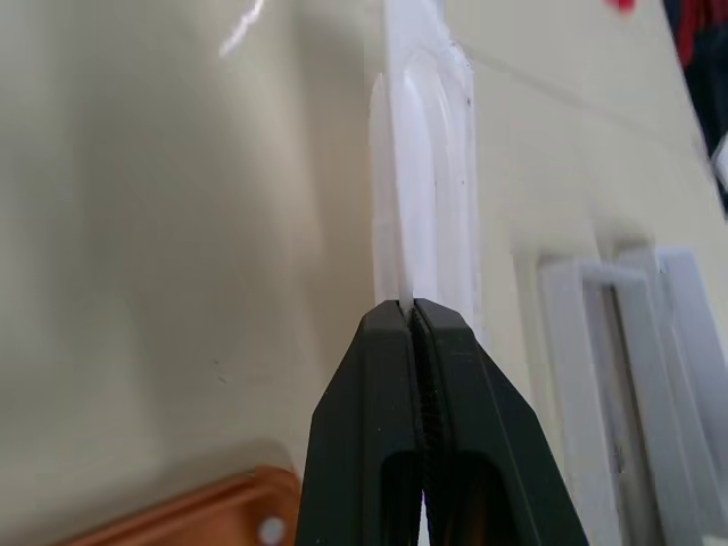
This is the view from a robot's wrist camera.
Say the depth of the spot at pixel x=88, y=383. Reply in plain English. Answer: Along the camera's viewing axis, the spot at pixel x=88, y=383 is 10.0 centimeters out.
Tell me the distance between the camera and the spot at pixel x=148, y=94. Reply in plain English. Answer: Measured from the camera, the spot at pixel x=148, y=94 is 12.5 centimeters away.
Tell me the distance from the viewpoint to the spot at pixel x=129, y=81. Reply in plain English. Answer: The spot at pixel x=129, y=81 lies at roughly 12.3 centimeters from the camera.
Verify: the spot at pixel x=672, y=458 has smaller depth from the camera than the spot at pixel x=382, y=391. Answer: no
Which one is deeper in the image, the spot at pixel x=314, y=428 or the spot at pixel x=622, y=223? Reply in plain English. Answer: Of the spot at pixel x=622, y=223 and the spot at pixel x=314, y=428, the more distant from the viewpoint is the spot at pixel x=622, y=223.
Work out how far the spot at pixel x=129, y=81 is from the spot at pixel x=314, y=428. Reply in plain English. Answer: A straight line from the spot at pixel x=129, y=81 to the spot at pixel x=314, y=428 would be 11.2 centimeters long.
